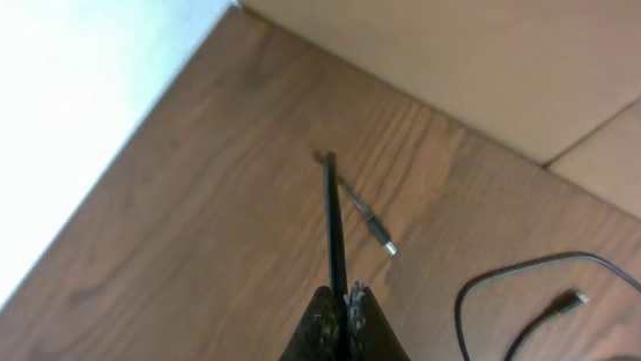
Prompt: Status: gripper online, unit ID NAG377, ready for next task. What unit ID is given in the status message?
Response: NAG377

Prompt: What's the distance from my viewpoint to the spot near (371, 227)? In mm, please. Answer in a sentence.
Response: In this image, the depth of the spot near (371, 227) is roughly 371 millimeters.

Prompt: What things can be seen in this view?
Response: Dark cables with plugs, a brown wood-look surface, beige panels, a pale area and the black gripper.

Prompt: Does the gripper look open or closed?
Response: It looks closed, with its dark parts meeting in a single thin tip.

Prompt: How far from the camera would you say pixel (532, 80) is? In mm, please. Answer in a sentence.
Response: Pixel (532, 80) is at a depth of 257 millimeters.

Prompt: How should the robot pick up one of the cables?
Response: Grip it gently by the firm plug end rather than pulling on the thin wire.

